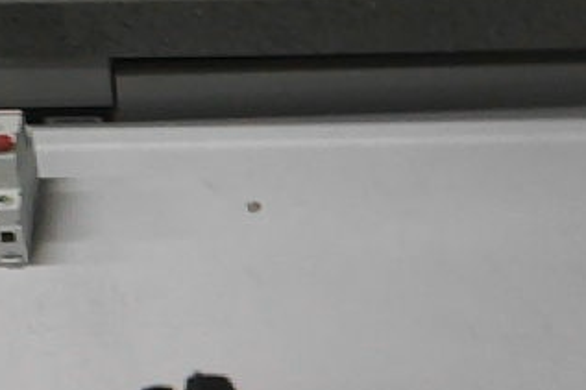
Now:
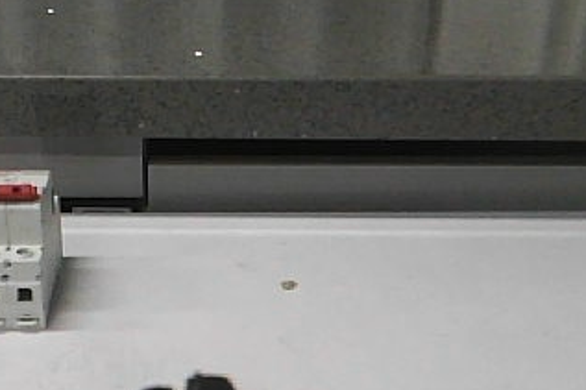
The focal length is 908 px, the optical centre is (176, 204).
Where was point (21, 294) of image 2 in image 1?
[4, 237]
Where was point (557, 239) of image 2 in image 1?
[503, 139]
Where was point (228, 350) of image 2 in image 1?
[198, 284]
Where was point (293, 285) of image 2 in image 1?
[257, 207]
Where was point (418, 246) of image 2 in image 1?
[374, 153]
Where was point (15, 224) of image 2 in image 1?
out of view
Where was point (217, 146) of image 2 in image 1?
[182, 54]
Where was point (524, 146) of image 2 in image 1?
[478, 46]
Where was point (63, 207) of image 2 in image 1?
[35, 122]
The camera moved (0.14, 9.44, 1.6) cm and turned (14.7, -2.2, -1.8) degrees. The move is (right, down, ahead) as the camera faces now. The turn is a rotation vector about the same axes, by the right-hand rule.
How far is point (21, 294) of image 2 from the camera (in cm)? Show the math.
In image 1: (4, 237)
Lens distortion: small
Corrected for the turn = (4, 237) rotated by (-14.7, 2.2, 1.8) degrees = (29, 472)
Disparity in y = 472 - 294 = 178 px
Pixels from centre = 472 - 204 = 268 px
Depth = (focal length × move down - pixels from centre × move ahead) / disparity = (908 × 9.44 - 268 × 1.6) / 178 = (8571.52 - 428.8) / 178 = 8142.72 / 178 = 45.7 cm
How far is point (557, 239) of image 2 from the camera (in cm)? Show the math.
In image 1: (503, 139)
Lens distortion: small
Corrected for the turn = (503, 139) rotated by (-14.7, 2.2, 1.8) degrees = (547, 386)
Disparity in y = 386 - 239 = 147 px
Pixels from centre = 386 - 204 = 182 px
Depth = (focal length × move down - pixels from centre × move ahead) / disparity = (908 × 9.44 - 182 × 1.6) / 147 = (8571.52 - 291.2) / 147 = 8280.32 / 147 = 56.3 cm
